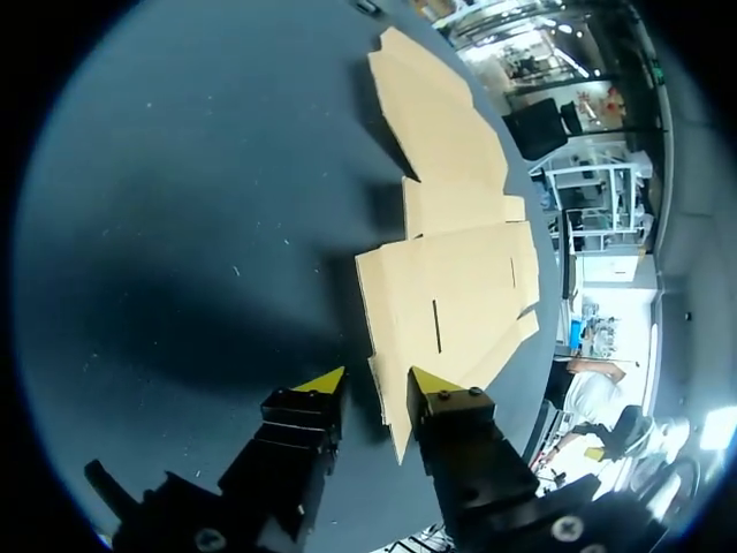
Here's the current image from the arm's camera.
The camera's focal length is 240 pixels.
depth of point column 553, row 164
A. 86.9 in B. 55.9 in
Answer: A
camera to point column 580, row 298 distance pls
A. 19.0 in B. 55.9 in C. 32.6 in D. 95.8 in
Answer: B
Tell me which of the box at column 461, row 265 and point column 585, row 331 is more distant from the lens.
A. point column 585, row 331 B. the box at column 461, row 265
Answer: A
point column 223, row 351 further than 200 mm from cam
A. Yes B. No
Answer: B
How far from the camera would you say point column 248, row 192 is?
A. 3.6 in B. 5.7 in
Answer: A
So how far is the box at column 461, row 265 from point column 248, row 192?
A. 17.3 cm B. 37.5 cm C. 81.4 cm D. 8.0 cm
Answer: A
